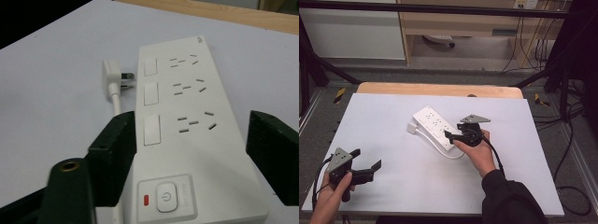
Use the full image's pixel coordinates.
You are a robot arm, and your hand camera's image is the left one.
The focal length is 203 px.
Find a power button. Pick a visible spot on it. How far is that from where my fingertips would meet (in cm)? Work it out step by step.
Where the fingertips would meet: pixel (190, 127), depth: about 11.2 cm
Power button: pixel (165, 198), depth: about 13.1 cm
Ahead = object depth - fingertip depth = 13.1 - 11.2 = 1.9 cm
Right of the fingertips: about -1.4 cm
Down from the fingertips: about 4.8 cm
Straight-line distance = sqrt(ahead^2 + right^2 + down^2) = sqrt(1.9^2 + (-1.4)^2 + 4.8^2) = 5.3 cm
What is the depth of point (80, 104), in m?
0.24
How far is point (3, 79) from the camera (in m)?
0.31
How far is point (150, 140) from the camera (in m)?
0.16
